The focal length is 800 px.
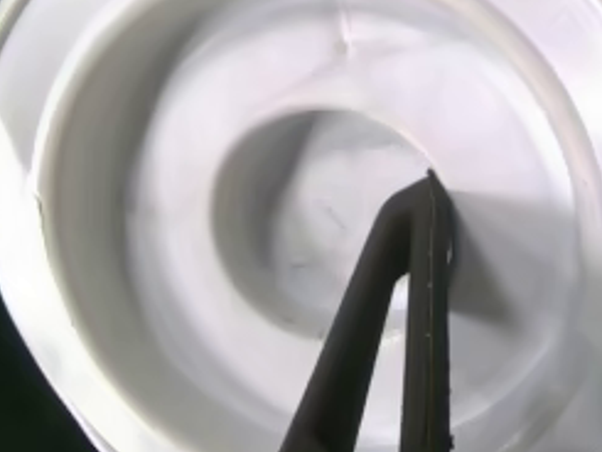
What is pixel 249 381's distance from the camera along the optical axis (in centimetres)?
15.1

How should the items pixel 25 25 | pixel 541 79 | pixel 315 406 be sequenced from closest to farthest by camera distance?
1. pixel 315 406
2. pixel 541 79
3. pixel 25 25

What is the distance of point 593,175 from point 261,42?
5.7 centimetres

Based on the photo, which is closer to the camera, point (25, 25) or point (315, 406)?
point (315, 406)

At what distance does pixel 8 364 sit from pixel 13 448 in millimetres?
39

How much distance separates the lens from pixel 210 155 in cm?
14.2

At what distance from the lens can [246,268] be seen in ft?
0.49

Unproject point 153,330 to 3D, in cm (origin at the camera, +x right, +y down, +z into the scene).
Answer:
(-2.6, 1.9, 15.3)

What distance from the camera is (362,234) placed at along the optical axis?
0.14 meters

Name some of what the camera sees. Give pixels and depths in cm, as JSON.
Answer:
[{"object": "white tub", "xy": [298, 165], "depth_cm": 14.4}]

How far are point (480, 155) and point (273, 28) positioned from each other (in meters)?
0.04

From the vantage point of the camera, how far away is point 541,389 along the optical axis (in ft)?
0.40

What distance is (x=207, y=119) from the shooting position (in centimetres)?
14.0

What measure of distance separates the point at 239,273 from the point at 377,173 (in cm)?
3.1

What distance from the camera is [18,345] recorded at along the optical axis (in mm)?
344

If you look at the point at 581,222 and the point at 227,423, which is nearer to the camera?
the point at 581,222

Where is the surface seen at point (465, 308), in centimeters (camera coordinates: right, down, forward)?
(2.7, 1.4, 13.0)

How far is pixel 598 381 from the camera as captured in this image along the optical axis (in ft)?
0.38
